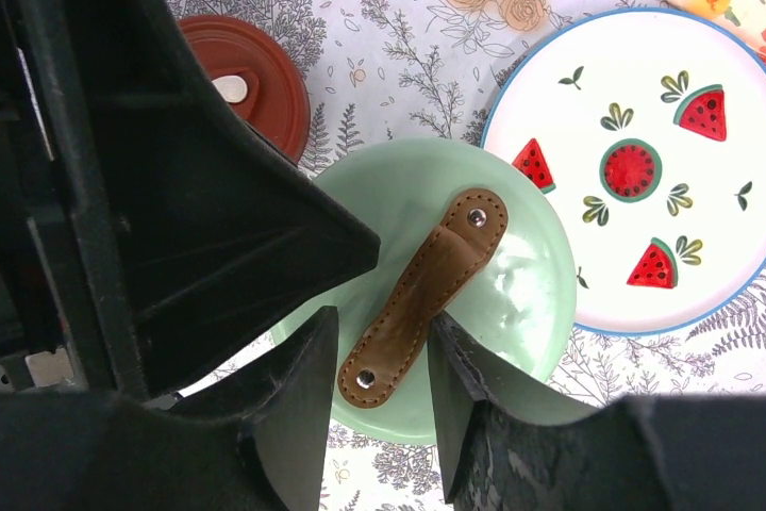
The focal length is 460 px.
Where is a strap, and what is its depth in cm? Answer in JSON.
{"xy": [456, 250], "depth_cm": 14.0}
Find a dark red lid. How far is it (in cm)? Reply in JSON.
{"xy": [237, 50], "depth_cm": 28.0}
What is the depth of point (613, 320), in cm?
30.8
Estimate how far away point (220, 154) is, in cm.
8.9
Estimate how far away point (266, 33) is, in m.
0.28
